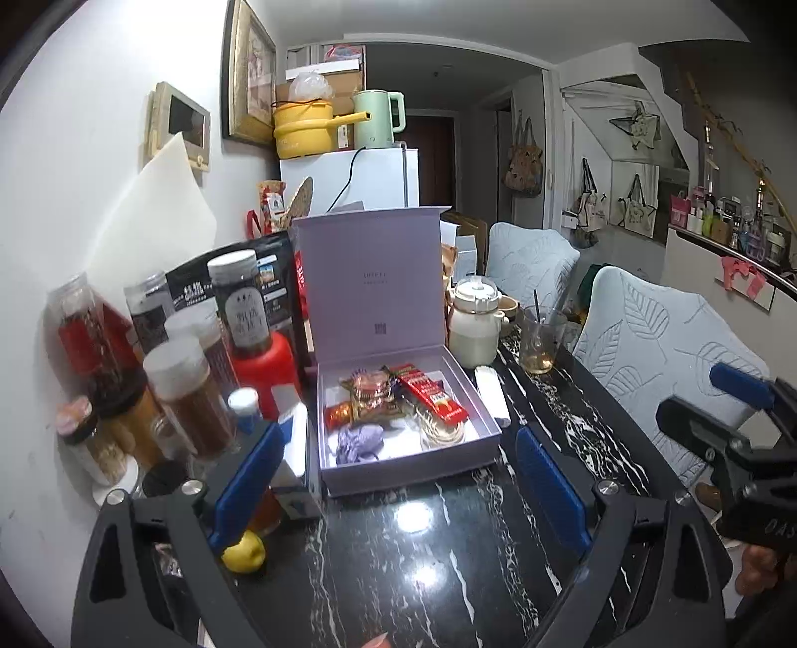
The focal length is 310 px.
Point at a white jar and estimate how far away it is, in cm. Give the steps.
Pixel: (474, 320)
Opposite edges: (449, 318), (500, 327)
Apparent size = √((500 - 449)² + (327 - 318)²) = 52 px
Real size ≈ 9.0 cm
Distance from the camera = focal length × real size / apparent size = 310 × 9.0 / 52 = 53.7 cm
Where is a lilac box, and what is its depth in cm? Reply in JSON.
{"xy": [372, 266], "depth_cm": 45.9}
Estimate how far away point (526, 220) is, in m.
2.182
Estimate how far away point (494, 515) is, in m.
0.299
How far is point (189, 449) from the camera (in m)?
0.226
